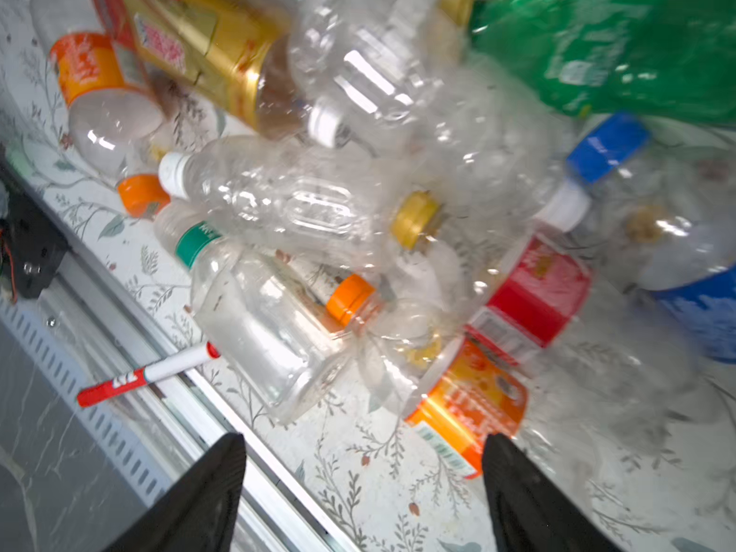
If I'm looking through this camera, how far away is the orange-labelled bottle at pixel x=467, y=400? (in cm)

About 15.5 cm

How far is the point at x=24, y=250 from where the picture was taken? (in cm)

About 29.8 cm

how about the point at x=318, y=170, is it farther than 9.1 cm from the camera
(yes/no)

Yes

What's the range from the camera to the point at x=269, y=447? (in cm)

About 25.1 cm

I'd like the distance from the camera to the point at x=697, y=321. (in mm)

About 142 mm

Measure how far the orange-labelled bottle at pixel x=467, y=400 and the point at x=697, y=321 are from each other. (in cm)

About 10.6 cm

